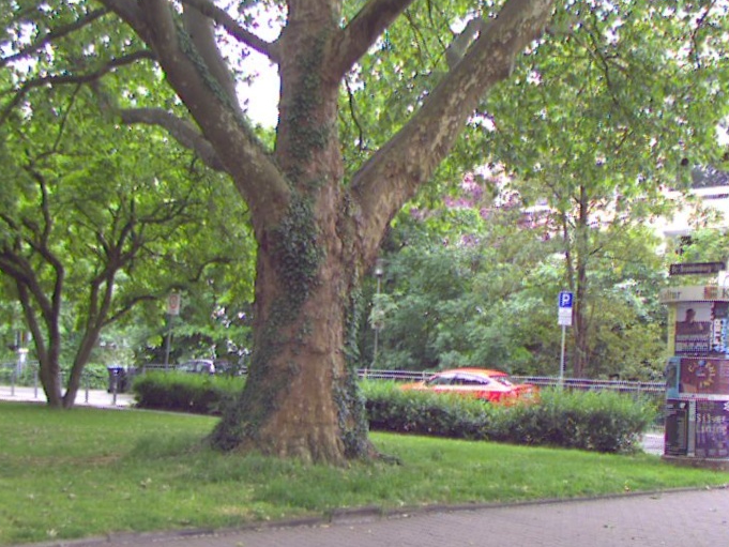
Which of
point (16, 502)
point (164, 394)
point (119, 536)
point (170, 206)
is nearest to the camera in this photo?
point (119, 536)

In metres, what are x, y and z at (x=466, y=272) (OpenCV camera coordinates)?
(3.25, 0.00, 35.52)

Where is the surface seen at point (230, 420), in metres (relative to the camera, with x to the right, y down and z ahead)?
(-1.56, 1.63, 12.11)

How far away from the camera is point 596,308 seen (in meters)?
33.3

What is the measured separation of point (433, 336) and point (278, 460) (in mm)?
24286

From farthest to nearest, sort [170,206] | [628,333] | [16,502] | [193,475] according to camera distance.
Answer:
1. [628,333]
2. [170,206]
3. [193,475]
4. [16,502]

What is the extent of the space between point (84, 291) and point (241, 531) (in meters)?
23.1

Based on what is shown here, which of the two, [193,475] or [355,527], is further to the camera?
[193,475]

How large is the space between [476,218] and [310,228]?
95.9 ft

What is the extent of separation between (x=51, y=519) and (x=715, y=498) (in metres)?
8.54

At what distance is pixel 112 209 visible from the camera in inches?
1207

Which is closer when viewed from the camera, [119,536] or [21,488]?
[119,536]

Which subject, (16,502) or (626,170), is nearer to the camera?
(16,502)

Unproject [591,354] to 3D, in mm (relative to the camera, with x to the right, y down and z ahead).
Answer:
(8096, 2863, 39029)

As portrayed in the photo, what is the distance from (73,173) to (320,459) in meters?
15.0

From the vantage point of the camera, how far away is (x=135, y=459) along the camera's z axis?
11761 mm

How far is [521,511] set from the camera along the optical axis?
1107 centimetres

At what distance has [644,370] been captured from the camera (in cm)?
3203

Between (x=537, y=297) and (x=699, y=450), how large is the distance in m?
22.3

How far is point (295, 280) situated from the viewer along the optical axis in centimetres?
1223

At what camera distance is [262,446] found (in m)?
11.9

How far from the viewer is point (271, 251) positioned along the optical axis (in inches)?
481

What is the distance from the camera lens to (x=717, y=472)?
49.7 feet
